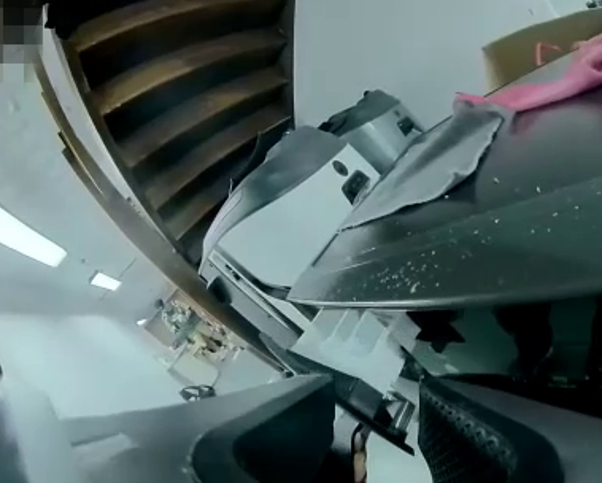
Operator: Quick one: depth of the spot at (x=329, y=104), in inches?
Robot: 62.1
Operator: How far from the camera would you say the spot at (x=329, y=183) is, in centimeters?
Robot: 61.1
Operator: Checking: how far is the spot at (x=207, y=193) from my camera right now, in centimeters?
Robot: 165.5
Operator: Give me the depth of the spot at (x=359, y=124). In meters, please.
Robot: 1.010
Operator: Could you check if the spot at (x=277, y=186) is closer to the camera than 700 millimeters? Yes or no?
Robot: yes
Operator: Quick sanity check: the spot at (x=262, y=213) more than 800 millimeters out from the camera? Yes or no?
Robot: no
